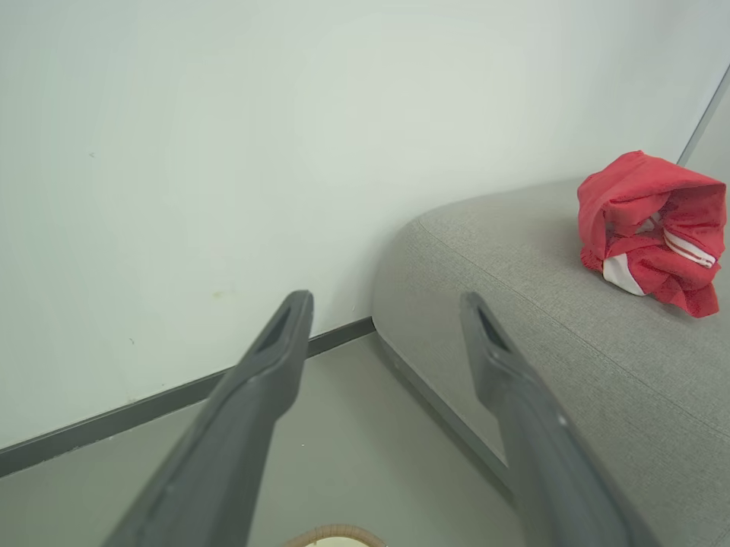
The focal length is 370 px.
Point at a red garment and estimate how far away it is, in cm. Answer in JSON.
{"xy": [652, 203], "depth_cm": 40.3}
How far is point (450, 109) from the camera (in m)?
0.60
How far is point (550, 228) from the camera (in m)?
0.57
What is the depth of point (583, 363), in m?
0.41
